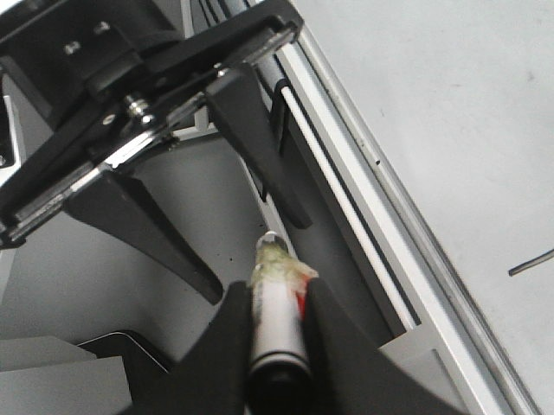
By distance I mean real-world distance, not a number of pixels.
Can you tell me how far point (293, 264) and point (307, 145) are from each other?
387mm

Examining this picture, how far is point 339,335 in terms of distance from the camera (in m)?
0.082

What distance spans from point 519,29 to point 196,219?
1.103 m

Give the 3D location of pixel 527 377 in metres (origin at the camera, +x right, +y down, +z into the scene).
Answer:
(0.142, 0.103, 0.245)

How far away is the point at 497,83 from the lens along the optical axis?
20.7 cm

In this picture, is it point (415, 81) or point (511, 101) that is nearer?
point (511, 101)

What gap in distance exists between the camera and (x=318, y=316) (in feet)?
0.295

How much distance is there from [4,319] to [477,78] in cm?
115.8

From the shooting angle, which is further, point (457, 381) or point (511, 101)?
point (457, 381)

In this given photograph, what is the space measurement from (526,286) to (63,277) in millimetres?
1119

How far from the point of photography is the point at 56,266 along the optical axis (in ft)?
3.640

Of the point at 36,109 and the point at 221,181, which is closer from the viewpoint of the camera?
the point at 36,109

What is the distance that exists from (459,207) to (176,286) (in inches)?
38.18

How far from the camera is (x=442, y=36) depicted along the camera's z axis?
9.12 inches

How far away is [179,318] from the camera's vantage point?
1.077 m

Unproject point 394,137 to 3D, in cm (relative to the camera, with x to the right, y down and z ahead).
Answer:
(8.1, -4.3, 30.4)

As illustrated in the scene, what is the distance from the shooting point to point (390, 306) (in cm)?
40.0

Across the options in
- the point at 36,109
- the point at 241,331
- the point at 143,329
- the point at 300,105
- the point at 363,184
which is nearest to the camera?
the point at 241,331

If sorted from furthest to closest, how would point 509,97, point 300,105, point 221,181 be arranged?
point 221,181, point 300,105, point 509,97

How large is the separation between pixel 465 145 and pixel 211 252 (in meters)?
1.006

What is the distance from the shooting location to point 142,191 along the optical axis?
173 millimetres

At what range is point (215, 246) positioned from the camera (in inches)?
46.90

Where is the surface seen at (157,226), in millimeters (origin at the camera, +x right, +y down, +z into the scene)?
(-49, 11, 169)
